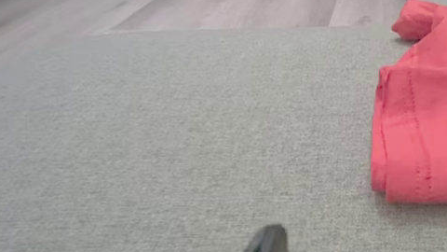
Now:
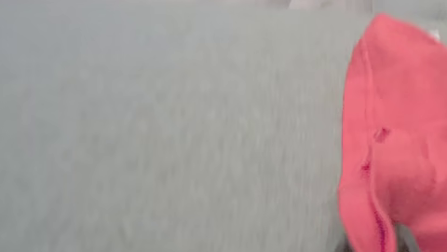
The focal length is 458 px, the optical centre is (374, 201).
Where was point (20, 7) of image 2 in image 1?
[89, 46]
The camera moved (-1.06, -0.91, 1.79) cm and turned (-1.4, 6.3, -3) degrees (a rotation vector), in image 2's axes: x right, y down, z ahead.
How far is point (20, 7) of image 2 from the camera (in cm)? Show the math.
In image 1: (89, 46)
Lens distortion: too large to triangulate
Estimated depth ≈ 32.3 cm
